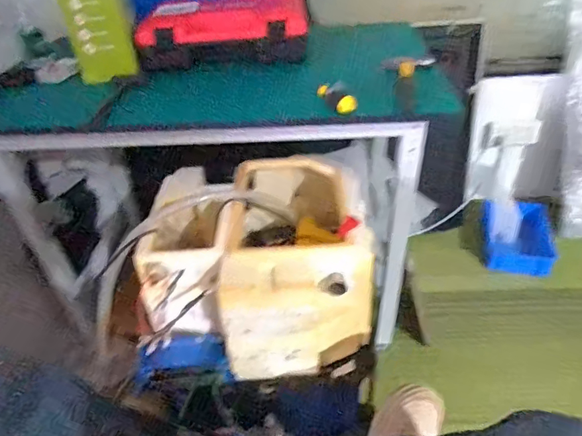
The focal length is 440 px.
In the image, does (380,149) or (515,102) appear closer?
(380,149)

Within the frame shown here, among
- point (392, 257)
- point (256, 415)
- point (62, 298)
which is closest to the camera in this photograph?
point (256, 415)

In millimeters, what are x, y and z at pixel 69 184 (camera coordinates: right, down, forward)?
(-611, -92, 1219)

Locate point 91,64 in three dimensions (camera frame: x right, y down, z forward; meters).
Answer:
(-0.430, -0.332, 0.948)

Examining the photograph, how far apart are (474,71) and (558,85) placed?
301mm

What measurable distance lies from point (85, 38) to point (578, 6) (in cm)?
145.6

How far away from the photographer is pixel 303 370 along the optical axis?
73.9 centimetres

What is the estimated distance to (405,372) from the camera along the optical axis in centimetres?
117.8

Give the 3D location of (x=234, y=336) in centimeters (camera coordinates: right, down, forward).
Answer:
(-8.6, 18.0, 67.0)

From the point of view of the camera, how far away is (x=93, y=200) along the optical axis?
1.325 meters

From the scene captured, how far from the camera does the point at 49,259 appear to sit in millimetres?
1192

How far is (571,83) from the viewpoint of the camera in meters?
1.411

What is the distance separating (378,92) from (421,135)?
12.96 inches

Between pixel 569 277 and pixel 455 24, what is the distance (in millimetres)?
923

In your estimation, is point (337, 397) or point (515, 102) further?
point (515, 102)

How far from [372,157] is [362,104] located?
0.247m

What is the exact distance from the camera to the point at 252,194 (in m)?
0.879

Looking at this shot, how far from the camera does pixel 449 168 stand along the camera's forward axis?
58.98 inches

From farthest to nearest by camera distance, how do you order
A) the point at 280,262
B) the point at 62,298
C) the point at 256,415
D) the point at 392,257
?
the point at 62,298 > the point at 392,257 > the point at 256,415 > the point at 280,262

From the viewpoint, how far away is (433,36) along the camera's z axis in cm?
128.8

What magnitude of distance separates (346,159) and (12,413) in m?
1.003

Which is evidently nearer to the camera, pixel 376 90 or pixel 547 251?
pixel 376 90

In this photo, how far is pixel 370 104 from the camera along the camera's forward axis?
1111 mm
